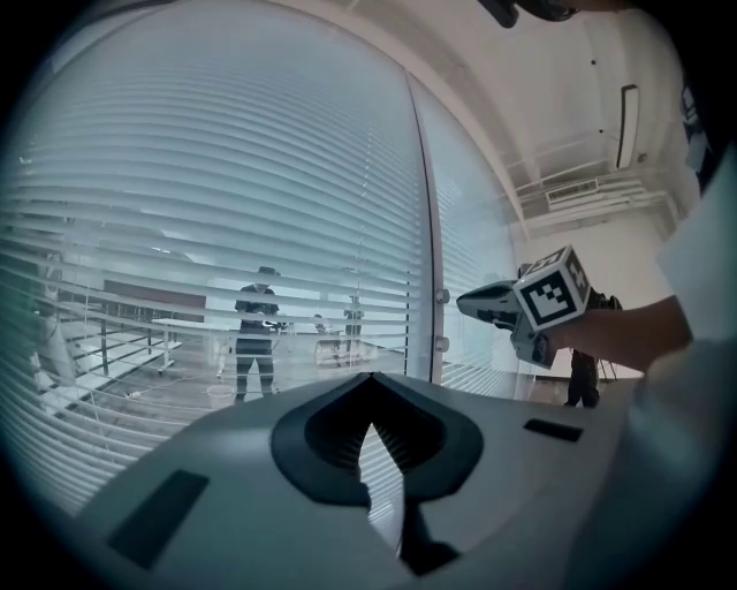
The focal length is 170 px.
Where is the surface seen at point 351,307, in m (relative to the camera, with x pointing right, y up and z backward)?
(-0.024, -0.019, -0.240)

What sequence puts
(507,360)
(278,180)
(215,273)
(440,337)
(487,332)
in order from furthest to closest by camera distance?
(507,360) > (487,332) > (440,337) > (278,180) > (215,273)

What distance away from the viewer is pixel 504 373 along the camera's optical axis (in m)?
0.682

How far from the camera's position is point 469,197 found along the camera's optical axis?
56.3cm

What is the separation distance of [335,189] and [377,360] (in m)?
0.268

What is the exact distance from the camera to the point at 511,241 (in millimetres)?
1012

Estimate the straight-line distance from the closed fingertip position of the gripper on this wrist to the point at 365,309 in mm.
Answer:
146

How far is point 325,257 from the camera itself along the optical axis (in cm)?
22.2

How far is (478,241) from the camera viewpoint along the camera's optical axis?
21.66 inches

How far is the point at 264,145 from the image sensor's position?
0.569ft

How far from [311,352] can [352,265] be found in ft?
0.425

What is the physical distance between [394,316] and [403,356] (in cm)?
7.4

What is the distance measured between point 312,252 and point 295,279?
1.63 inches

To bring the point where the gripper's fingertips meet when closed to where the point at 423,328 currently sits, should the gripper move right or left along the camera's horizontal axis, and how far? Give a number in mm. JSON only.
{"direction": "right", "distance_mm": 95}

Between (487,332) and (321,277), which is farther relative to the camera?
(487,332)

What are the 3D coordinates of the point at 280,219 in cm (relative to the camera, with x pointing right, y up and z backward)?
(-10.9, 9.1, -19.0)

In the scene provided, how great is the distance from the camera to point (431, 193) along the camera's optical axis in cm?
38.2

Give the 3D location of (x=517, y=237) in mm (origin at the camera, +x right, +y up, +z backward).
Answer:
(1335, 503, -1248)

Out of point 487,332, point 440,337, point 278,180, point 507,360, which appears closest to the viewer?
point 278,180

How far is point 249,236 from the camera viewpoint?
16.8 cm

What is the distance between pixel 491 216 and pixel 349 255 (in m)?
0.870

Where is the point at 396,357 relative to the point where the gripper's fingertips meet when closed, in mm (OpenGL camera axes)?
(38, -54, -169)

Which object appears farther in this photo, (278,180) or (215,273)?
(278,180)

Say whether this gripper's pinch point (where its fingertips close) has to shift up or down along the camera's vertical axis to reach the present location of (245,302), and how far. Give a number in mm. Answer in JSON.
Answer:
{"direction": "up", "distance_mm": 44}

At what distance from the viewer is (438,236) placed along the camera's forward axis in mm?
369

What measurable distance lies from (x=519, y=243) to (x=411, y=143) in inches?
62.24

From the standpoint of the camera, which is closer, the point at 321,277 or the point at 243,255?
the point at 243,255
